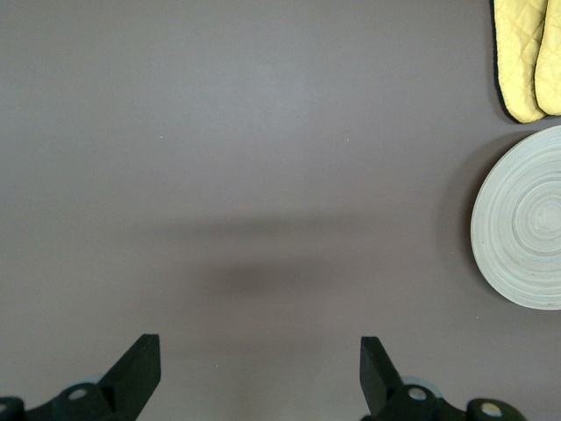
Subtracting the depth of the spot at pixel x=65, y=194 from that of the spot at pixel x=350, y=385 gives 0.086 m.
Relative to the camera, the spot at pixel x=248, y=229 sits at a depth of 0.535 m.
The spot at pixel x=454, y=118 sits 0.524 m from the camera.
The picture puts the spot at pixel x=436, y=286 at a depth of 0.573 m.
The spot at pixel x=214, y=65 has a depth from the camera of 0.491 m.
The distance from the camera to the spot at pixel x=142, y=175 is 0.513 m.
